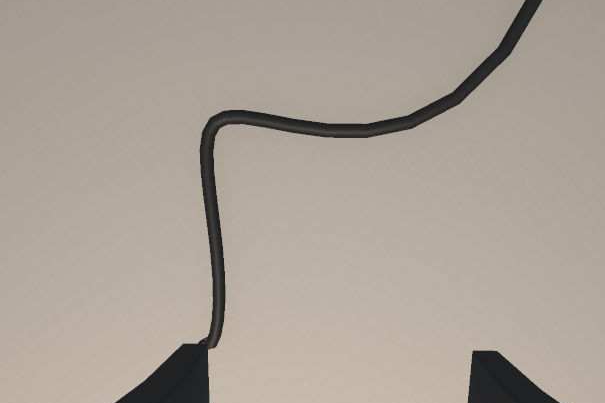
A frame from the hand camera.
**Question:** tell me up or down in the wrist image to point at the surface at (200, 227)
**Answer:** The gripper should go up.

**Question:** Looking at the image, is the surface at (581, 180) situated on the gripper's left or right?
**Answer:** Right, I think.

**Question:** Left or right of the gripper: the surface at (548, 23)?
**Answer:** For the surface at (548, 23), it's right.

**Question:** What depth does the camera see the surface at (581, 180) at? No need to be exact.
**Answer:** Approximately 8 inches.

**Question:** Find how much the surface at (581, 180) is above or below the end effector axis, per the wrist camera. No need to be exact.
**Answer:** The surface at (581, 180) is 2 inches up.

